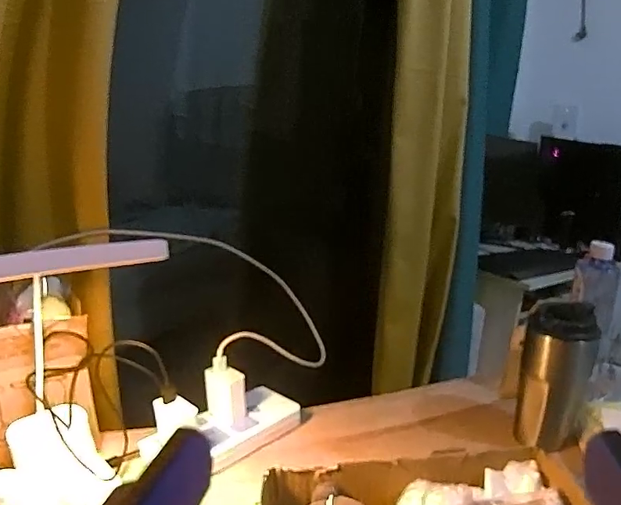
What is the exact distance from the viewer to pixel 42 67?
1.586 feet

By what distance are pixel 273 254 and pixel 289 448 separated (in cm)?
56.6

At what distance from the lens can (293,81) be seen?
1.00 metres

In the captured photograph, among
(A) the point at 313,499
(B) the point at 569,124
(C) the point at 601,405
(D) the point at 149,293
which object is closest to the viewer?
(A) the point at 313,499

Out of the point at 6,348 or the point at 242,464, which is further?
the point at 242,464

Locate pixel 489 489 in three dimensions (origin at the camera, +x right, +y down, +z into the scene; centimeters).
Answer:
(15.4, 21.1, 36.7)

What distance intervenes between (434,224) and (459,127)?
24.0cm

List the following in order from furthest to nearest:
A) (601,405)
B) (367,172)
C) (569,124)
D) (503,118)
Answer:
(569,124) → (503,118) → (367,172) → (601,405)

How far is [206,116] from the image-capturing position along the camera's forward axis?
88.1 centimetres

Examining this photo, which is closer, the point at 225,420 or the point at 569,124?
the point at 225,420

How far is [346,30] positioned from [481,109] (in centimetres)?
37.9

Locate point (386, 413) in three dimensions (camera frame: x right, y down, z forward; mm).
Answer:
(94, 205, 581)

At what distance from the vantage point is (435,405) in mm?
599

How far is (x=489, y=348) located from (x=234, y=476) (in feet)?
3.43

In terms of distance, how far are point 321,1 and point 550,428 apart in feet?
3.21

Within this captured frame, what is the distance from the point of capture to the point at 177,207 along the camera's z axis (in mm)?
861

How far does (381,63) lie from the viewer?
41.47 inches

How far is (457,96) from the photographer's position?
1039 mm

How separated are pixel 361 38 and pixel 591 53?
1395 millimetres

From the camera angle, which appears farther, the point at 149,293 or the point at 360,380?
the point at 360,380

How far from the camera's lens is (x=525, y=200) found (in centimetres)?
170.9

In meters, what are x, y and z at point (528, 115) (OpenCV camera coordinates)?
(0.991, -0.668, 2.021)

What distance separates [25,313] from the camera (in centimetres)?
42.7
